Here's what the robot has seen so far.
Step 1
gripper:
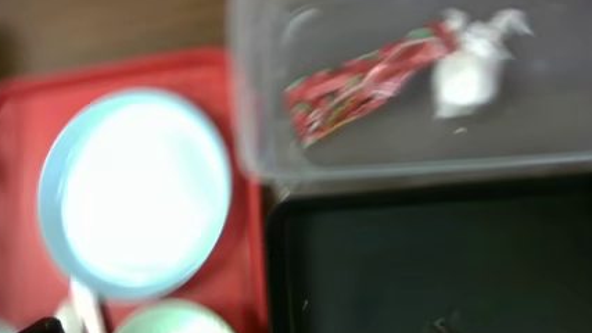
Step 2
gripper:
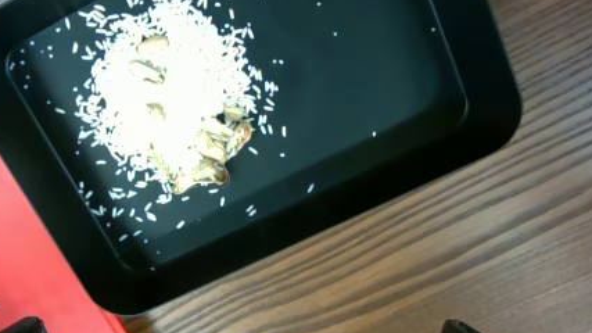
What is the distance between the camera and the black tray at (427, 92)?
Looks like 11.3 inches.

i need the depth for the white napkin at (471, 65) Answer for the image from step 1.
The depth is 13.5 inches.

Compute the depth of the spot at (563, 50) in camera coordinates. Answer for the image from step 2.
That's 11.5 inches.

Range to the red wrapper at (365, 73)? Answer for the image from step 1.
Around 14.4 inches.

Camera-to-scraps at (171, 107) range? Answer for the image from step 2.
Approximately 10.4 inches.

